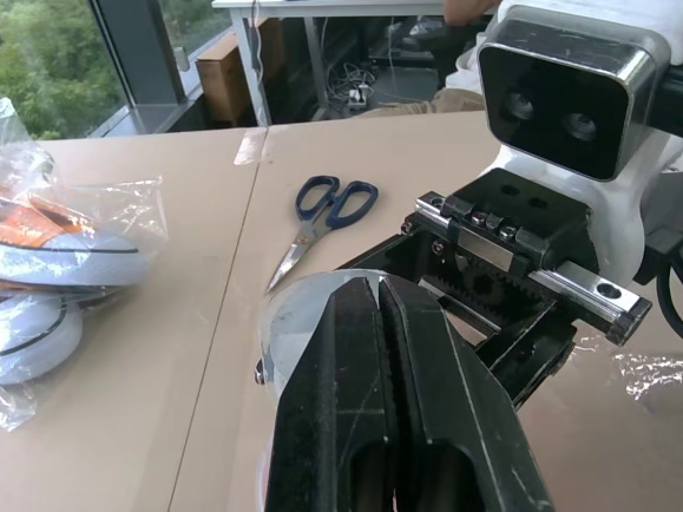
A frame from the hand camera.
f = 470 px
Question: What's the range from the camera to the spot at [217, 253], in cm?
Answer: The depth is 42.3 centimetres.

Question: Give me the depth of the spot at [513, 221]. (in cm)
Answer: Around 13.8 centimetres.

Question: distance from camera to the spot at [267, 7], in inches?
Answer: The depth is 49.9 inches.

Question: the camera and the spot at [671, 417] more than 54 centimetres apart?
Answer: No.

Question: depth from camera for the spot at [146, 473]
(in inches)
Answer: Roughly 10.9 inches.

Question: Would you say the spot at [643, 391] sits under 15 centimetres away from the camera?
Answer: No.

